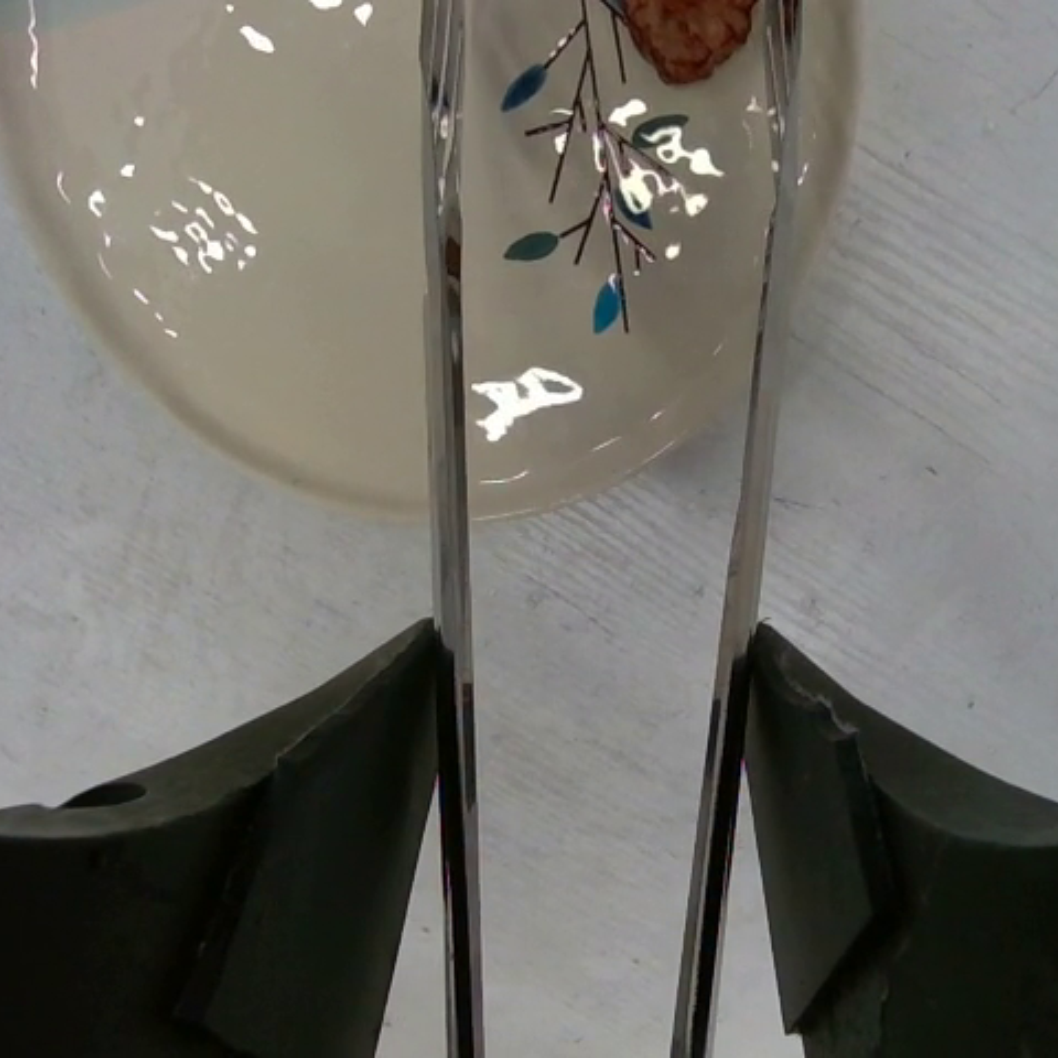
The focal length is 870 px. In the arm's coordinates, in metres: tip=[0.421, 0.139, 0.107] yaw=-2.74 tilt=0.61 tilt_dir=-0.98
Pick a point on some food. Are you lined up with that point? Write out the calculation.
Food: at (686, 38)
Spot straight below the gripper: (652, 510)
Offset right in the image ≈ 0.008 m
Offset up in the image ≈ 0.111 m
Image right, in the arm's axes = (cos(yaw), sin(yaw)) = (cos(-2.74), sin(-2.74)) = (-0.920, -0.391)
Image up, in the arm's axes = (-sin(yaw), cos(yaw)) = (0.391, -0.920)
Move = offset right × image right + offset up × image up = 0.008 × (-0.920, -0.391) + 0.111 × (0.391, -0.920) = (0.036, -0.105) m
New position = tip + move = (0.421, 0.139) + (0.036, -0.105) = (0.457, 0.034) m
Length of the move = √(0.036² + (-0.105)²) = 0.111 m
Lined up (within 0.02 m)? 0.111 ≥ 0.02, so no
